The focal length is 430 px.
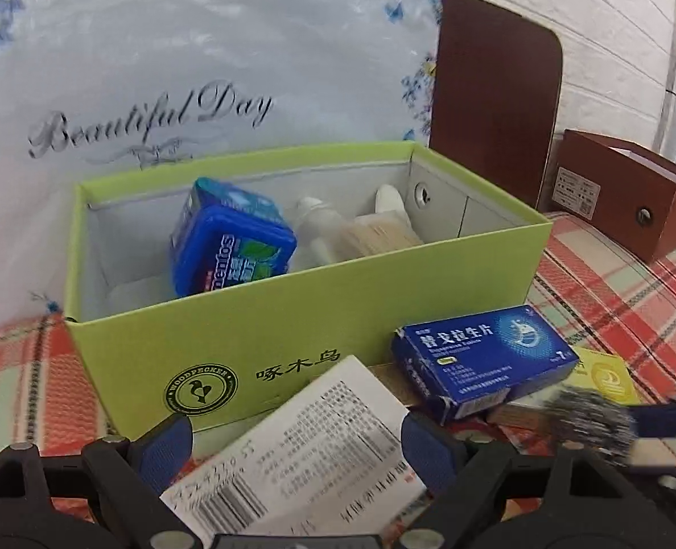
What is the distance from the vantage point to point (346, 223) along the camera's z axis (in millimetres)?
320

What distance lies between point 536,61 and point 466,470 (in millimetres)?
469

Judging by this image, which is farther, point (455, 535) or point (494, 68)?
point (494, 68)

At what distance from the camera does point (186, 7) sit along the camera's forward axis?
0.740ft

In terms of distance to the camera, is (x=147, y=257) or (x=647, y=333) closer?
(x=147, y=257)

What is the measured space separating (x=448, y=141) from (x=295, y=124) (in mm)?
165

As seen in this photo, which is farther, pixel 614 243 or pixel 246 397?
pixel 614 243

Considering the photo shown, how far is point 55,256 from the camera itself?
262 mm

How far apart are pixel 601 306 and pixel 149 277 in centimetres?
40.0

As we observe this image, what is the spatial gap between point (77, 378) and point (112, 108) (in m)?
0.176

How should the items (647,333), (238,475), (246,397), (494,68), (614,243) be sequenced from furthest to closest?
(614,243) > (494,68) > (647,333) > (246,397) > (238,475)

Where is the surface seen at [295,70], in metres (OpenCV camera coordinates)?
(-0.028, -0.151, 0.286)

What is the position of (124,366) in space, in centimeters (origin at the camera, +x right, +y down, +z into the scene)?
(-8.8, 3.7, 15.6)

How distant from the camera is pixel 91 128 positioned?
234mm

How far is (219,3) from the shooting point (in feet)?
0.769

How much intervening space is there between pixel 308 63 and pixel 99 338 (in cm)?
24.3

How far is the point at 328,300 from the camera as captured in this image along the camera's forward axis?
19.1 centimetres

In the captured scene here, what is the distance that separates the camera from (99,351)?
0.146m

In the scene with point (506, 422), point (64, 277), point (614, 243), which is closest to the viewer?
point (506, 422)

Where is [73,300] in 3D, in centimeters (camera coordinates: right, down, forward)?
(-10.7, 0.9, 14.7)

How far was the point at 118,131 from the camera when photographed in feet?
0.804

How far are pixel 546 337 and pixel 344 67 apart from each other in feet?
0.794

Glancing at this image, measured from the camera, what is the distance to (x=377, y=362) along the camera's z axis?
0.238m
